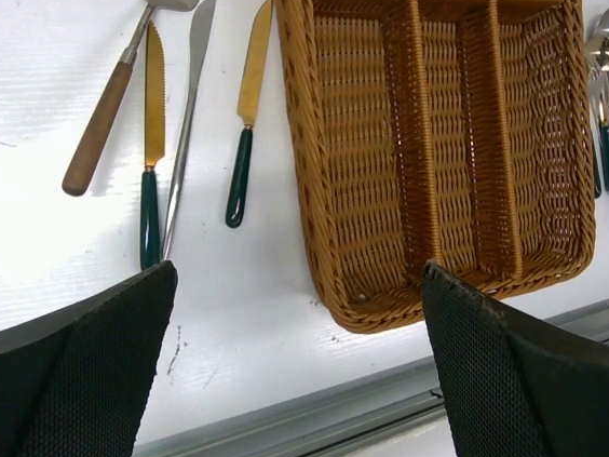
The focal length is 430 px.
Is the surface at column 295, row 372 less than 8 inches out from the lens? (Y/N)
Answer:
N
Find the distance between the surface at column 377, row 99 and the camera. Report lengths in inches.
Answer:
It's roughly 15.0 inches from the lens.
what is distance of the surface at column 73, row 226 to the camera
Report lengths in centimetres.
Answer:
Close to 31.4 centimetres.
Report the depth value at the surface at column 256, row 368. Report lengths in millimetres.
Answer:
Maybe 367 millimetres.
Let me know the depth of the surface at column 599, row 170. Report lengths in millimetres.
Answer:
That's 500 millimetres.
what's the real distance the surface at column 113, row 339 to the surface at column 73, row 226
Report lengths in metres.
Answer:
It comes to 0.244 metres.
